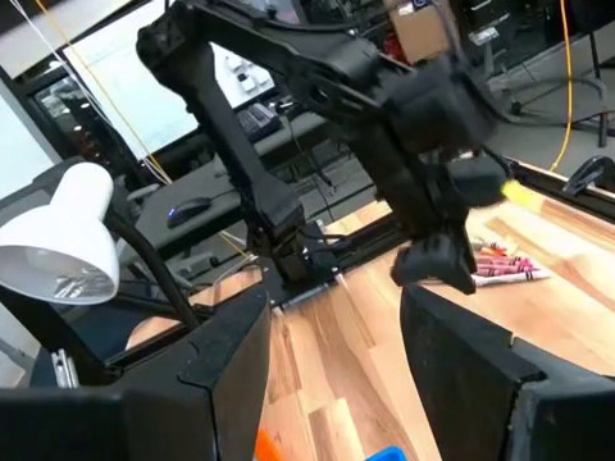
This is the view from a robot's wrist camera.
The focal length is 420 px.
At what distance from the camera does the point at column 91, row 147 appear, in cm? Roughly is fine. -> ~328 centimeters.
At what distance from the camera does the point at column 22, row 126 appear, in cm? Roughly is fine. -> ~304 centimeters.
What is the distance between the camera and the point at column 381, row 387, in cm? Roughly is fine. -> ~43 centimeters.
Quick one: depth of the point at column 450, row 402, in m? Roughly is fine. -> ~0.08 meters.
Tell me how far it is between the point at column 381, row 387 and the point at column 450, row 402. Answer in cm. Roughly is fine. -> ~38 centimeters.
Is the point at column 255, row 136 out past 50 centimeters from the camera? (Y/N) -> Y.
